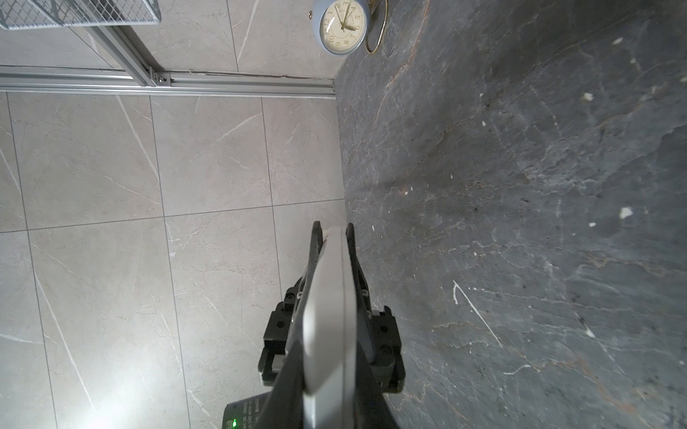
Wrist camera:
> Find the distance between point (184, 171) and the camera.
57.9 cm
> Please tell me the depth of point (140, 64) as seen from the camera.
46.8 cm
> Distance of point (602, 193) from the lens?
14.8 cm
> At what distance from the camera does point (47, 334) appear?
51.3 cm
> How far from the camera would you say point (188, 282) is?
58.5 cm
> Please tell me the depth of point (438, 383) as seen from the camera.
31.8 cm
> distance camera point (492, 162)
21.5 cm
